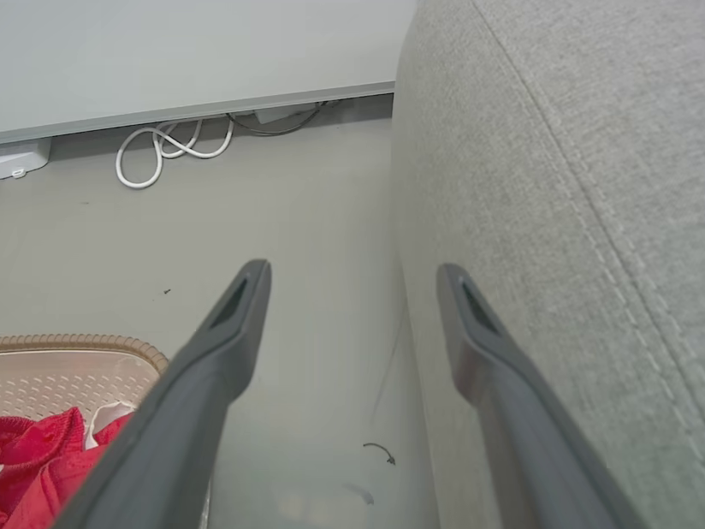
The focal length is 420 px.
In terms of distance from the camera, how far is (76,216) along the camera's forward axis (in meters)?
0.63

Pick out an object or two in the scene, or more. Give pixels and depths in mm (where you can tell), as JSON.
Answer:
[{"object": "white cable", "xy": [153, 163]}, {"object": "seat", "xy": [668, 119], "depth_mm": 131}, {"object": "small white box", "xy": [17, 159], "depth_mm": 686}, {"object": "basket", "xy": [9, 347], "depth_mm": 322}]

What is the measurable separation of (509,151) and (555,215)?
0.132ft

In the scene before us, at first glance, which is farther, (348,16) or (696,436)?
(348,16)

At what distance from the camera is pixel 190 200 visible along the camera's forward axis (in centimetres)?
63.1

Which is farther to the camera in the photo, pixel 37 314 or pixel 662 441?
pixel 37 314

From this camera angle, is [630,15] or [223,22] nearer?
[630,15]

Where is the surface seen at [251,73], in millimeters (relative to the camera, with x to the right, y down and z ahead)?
(-154, -288, 617)

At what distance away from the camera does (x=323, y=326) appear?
48.7 centimetres

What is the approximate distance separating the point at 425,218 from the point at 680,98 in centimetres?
13.4

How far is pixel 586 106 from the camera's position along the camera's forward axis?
149 millimetres

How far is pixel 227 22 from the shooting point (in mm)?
556

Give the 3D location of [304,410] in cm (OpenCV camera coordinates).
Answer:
(-5.0, 14.9, 43.1)

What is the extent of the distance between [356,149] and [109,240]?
1.295 ft

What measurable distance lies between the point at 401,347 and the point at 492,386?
39.9cm

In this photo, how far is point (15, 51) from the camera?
0.55 meters

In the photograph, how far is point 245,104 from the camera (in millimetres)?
657

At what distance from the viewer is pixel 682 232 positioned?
0.366 ft
